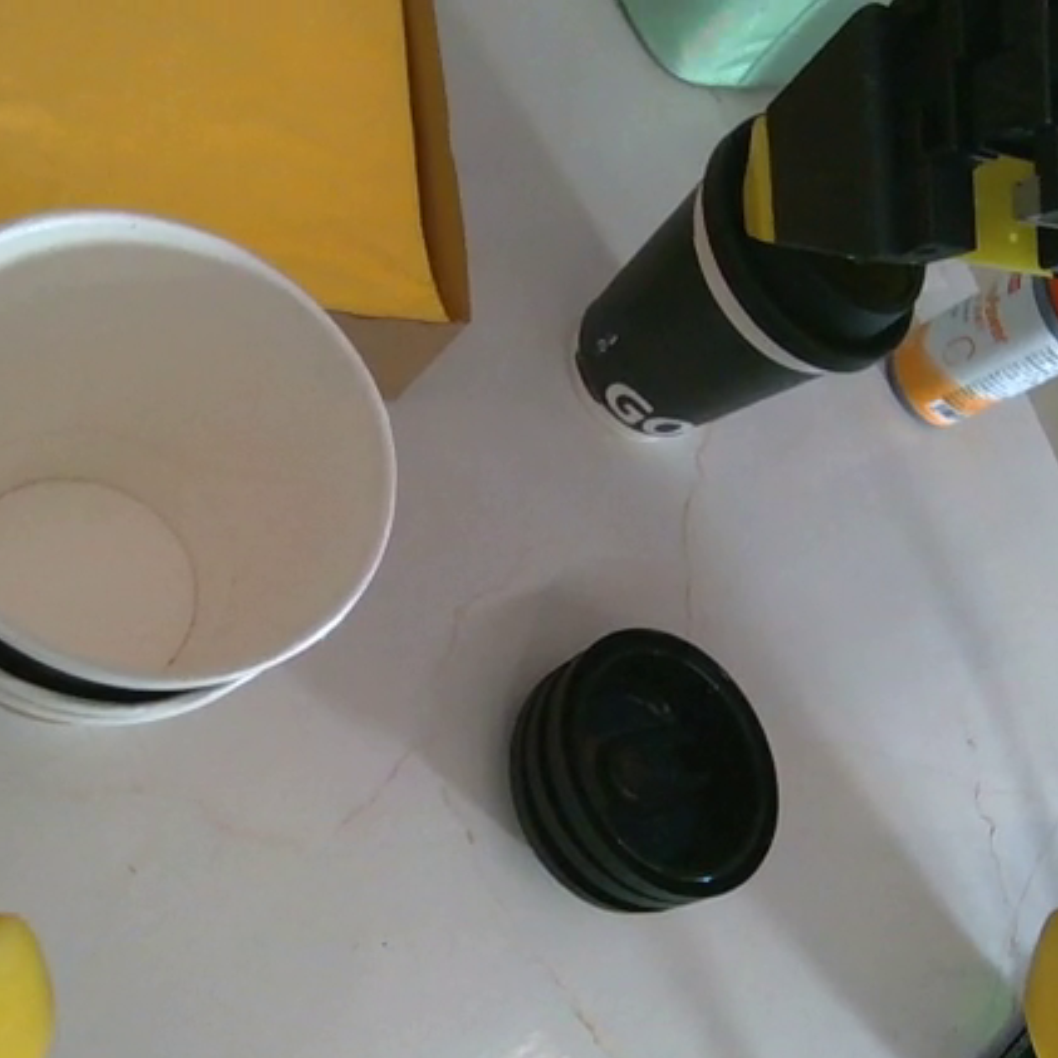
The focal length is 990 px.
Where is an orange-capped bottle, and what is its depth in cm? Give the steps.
Pixel: (1008, 350)
Edges: (995, 283), (1044, 382)
Apparent size = sqrt((1044 - 995)^2 + (382 - 283)^2) = 110 px
Real size ≈ 5.2 cm
Distance from the camera = focal length * real size / apparent size = 990 * 5.2 / 110 = 46.8 cm
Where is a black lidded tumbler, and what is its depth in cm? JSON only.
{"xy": [714, 338], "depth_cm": 32.1}
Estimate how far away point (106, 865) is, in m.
0.271
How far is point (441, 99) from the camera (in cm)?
32.7
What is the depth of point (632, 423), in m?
0.395
